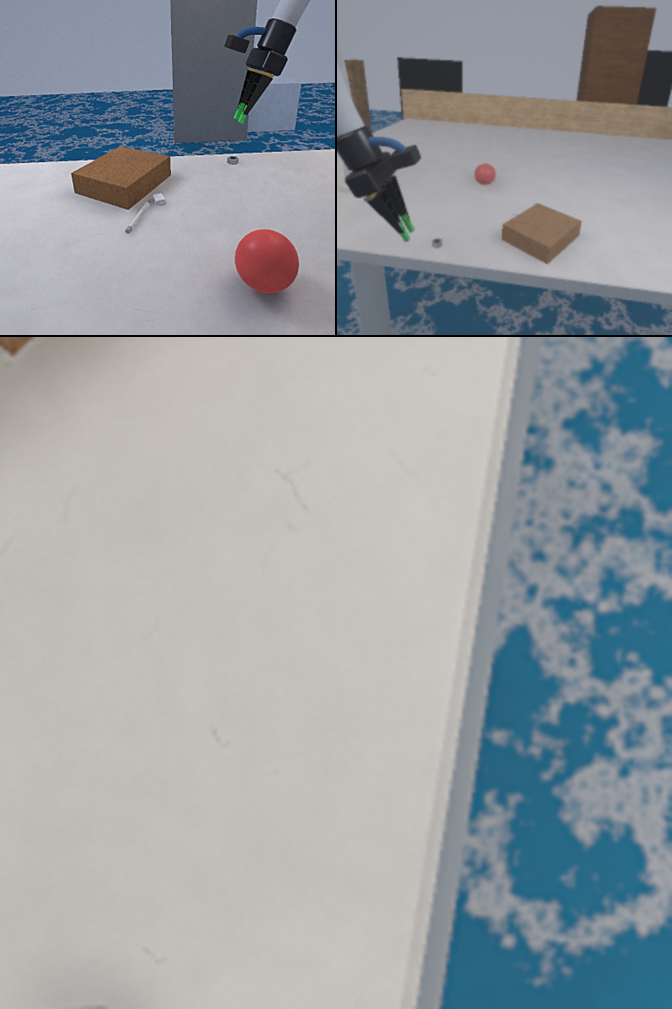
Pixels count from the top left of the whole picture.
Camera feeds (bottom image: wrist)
What is the true 3D distance from point (65, 539) to point (431, 687)? Report lengths in cm. Reply in plain English. -> The 3D distance between point (65, 539) and point (431, 687) comes to 7.0 cm.
What is the true 3D distance from point (169, 929) to point (537, 878)? Report lengths in cm. Reply in plain English. -> The 3D distance between point (169, 929) and point (537, 878) comes to 76.7 cm.
Looking at this photo, what's the depth of point (544, 442)? Report lengths in cm. Reply in plain English. -> Point (544, 442) has a depth from the camera of 108.9 cm.
Which is farther away in this picture, point (537, 878) or point (431, 687)? Reply in plain English. -> Measured from the camera, the farther of point (537, 878) and point (431, 687) is point (537, 878).
10 cm — is point (65, 539) closer than that to the camera? -> nope
Range to point (169, 929)? Report lengths in cm. Reply in plain English. -> The estimated depth of point (169, 929) from the camera is 20.9 cm.
